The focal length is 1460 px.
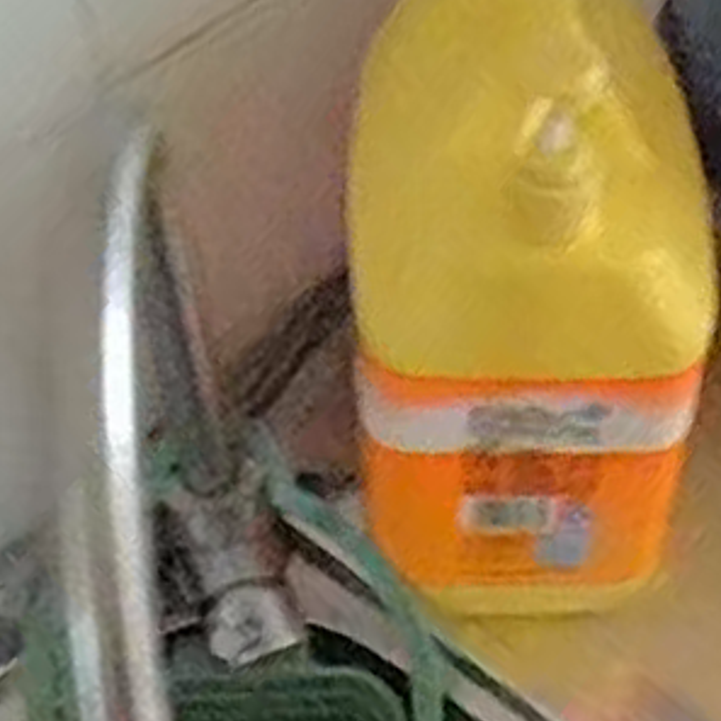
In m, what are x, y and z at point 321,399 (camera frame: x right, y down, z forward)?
(-0.018, 0.018, 0.691)

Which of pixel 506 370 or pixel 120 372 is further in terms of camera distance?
pixel 506 370

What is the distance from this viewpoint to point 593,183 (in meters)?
0.48

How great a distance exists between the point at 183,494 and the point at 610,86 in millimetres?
248

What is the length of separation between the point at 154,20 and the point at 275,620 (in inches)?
10.61

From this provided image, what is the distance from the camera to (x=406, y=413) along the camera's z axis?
0.54 metres

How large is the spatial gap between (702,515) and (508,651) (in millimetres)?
116

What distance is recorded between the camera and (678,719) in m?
0.62

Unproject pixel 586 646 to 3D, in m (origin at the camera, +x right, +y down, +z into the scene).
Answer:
(0.100, 0.127, 0.640)

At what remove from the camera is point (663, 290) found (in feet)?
1.66

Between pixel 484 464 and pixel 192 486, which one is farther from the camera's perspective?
pixel 192 486

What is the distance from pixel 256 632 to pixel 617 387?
19.5 cm

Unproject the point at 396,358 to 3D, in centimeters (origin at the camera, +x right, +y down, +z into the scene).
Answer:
(1.3, -0.1, 52.7)

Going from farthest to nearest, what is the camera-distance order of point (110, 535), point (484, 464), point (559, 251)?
point (484, 464) > point (559, 251) > point (110, 535)

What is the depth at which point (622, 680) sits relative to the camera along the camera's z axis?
62.9 centimetres

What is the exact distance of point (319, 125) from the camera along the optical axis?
0.71 metres

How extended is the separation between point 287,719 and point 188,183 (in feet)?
0.87

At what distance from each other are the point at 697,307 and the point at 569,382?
0.183ft

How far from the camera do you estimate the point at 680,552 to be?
0.66 m

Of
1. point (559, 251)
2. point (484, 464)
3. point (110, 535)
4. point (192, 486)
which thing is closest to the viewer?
point (110, 535)

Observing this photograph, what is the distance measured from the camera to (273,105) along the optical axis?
27.44 inches

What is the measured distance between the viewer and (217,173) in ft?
2.27
